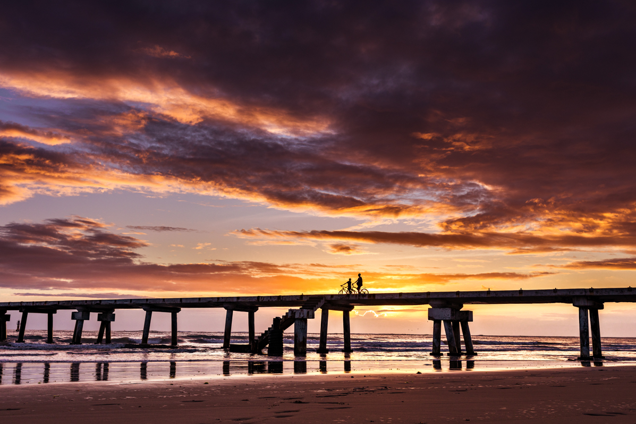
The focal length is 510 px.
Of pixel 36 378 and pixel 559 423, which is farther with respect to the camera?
pixel 36 378

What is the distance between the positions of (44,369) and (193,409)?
1363 cm

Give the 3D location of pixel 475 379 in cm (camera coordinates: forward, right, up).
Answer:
(1544, 478, -507)

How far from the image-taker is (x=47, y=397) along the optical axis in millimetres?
10175

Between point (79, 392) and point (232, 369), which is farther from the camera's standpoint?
point (232, 369)

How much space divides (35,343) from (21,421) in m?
56.9

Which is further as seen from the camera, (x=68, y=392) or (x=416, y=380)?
(x=416, y=380)

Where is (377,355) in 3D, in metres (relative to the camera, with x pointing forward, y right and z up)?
(41.22, 4.81, -11.60)

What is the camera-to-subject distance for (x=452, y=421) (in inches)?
284

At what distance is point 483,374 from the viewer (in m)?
17.6

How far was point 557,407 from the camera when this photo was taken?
854 cm

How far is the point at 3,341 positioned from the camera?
55.5 metres

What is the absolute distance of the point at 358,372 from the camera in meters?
19.5

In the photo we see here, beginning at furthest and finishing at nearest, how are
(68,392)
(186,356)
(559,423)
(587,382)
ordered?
(186,356) > (587,382) > (68,392) > (559,423)

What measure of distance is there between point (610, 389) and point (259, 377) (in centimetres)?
981

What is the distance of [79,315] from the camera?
5204 cm

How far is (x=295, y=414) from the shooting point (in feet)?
25.8

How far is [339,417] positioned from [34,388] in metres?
8.27

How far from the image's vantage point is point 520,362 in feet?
98.5

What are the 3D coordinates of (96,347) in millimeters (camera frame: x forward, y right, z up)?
(45546, -19814, -12163)

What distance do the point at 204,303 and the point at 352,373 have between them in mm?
29599

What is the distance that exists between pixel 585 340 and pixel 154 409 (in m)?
32.4

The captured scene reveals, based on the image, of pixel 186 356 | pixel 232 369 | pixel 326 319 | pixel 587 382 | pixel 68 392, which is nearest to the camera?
pixel 68 392
